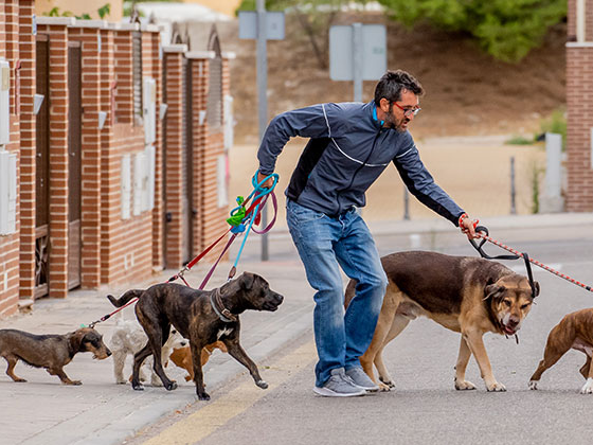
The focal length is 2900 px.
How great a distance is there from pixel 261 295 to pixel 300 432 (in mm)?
1422

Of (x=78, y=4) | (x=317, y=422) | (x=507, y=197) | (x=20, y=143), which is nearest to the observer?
(x=317, y=422)

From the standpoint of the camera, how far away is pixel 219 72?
127 feet

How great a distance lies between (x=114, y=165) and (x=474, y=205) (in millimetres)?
33154

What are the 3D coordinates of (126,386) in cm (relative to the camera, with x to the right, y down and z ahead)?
(-102, 98, 1745)

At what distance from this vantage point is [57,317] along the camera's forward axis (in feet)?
79.2

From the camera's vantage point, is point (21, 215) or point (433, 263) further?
point (21, 215)

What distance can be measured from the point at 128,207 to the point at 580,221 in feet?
70.6

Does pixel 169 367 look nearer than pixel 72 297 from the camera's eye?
Yes

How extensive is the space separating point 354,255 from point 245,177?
193 feet

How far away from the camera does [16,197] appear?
24.3 m

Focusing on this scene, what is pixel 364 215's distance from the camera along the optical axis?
58.7 metres

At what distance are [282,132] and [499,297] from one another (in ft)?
5.07

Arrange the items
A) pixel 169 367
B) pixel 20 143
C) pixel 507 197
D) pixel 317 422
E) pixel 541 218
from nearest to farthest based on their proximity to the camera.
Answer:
pixel 317 422 → pixel 169 367 → pixel 20 143 → pixel 541 218 → pixel 507 197

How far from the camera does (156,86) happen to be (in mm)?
31678

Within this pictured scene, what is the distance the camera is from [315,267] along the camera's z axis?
16.8 meters

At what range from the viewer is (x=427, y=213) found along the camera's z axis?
61002 millimetres

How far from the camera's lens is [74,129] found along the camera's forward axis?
2814cm

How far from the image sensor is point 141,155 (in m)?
30.5

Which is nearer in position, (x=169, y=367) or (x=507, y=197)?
(x=169, y=367)

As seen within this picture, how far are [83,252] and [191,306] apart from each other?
39.6 feet

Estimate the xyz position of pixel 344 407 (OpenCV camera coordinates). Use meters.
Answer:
(0.27, 1.04, 16.35)

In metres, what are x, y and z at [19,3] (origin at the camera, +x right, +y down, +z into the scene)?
(-2.40, -1.90, 25.24)
